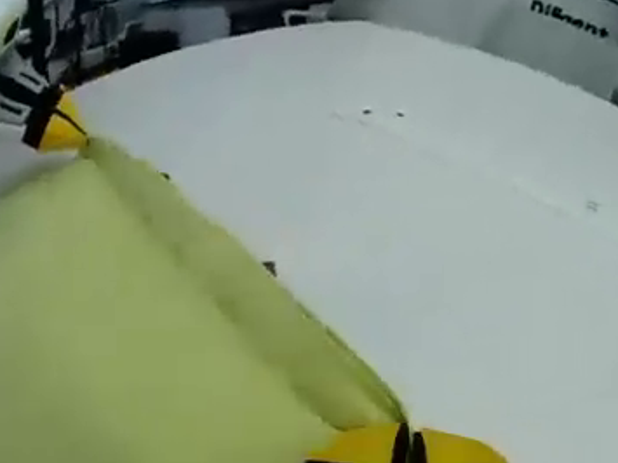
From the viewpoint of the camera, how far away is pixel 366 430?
0.314ft

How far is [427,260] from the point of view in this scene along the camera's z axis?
194 mm

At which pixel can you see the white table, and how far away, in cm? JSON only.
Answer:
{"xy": [556, 277], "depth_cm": 18.0}

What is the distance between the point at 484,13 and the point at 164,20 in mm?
2162

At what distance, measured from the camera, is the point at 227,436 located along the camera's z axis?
11.0 cm

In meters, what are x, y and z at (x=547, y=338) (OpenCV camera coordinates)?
(0.116, 0.053, 0.148)

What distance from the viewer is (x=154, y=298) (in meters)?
0.159

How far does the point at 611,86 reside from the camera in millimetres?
687

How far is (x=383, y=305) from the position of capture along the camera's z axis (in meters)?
0.170

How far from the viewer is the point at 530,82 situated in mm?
563

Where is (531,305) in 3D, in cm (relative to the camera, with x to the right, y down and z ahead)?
(11.6, 3.9, 16.5)

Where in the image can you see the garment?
(87, 382)

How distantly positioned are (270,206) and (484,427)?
0.173 meters

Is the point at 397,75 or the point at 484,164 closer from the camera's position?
the point at 484,164

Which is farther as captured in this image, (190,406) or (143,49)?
(143,49)

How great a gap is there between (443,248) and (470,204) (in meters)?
0.056

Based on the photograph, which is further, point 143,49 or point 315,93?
point 143,49

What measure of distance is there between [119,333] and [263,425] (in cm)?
8.0

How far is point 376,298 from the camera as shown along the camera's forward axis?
0.174 metres
